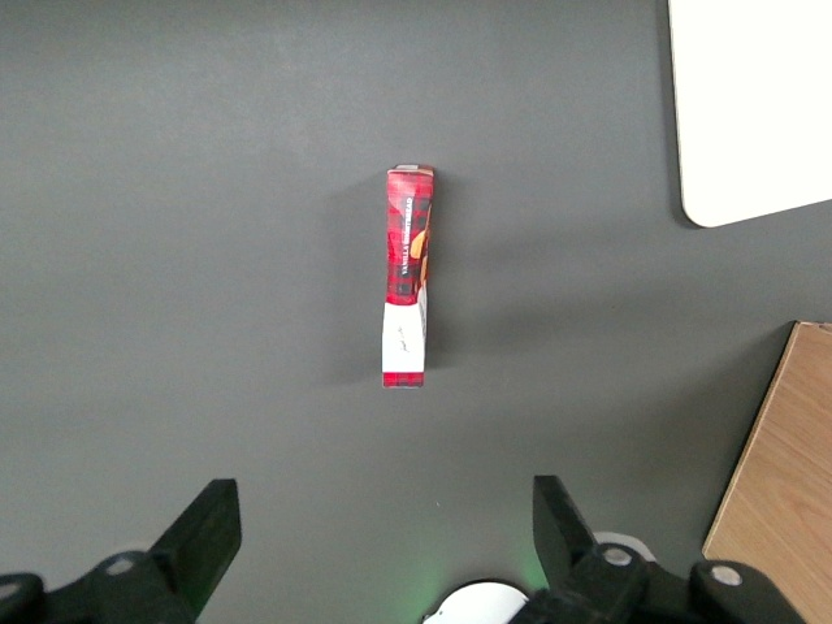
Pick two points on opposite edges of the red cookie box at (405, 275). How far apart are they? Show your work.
Real size ≈ 3.9 cm
Endpoints: (387, 275), (426, 277)
Size in pixels = √((426 − 387)² + (277 − 275)²) = 39 px
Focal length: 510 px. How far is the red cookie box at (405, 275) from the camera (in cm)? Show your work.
Distance from the camera = focal length × real size / size in pixels = 510 × 3.9 / 39 = 51.0 cm
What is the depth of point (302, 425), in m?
0.629
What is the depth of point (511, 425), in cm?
63.4
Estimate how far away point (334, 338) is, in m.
0.594
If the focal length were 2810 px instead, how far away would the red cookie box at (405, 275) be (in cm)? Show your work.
Distance from the camera = focal length × real size / size in pixels = 2810 × 3.9 / 39 = 281.0 cm
